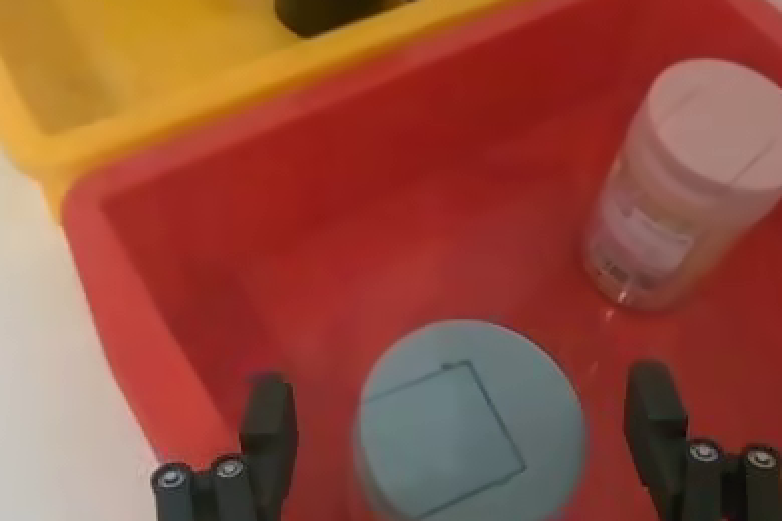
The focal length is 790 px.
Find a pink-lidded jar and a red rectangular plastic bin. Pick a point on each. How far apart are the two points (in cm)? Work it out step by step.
Pink-lidded jar: at (716, 147), depth: about 22.1 cm
Red rectangular plastic bin: at (406, 193), depth: about 29.2 cm
Difference across the image: about 9.0 cm
Depth difference = 29.2 - 22.1 = 7.1 cm
Distance = sqrt(difference across the image^2 + depth difference^2) = sqrt(9.0^2 + 7.1^2) = 11.5 cm
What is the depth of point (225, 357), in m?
0.251
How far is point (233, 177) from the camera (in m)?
0.227
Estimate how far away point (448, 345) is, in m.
0.174
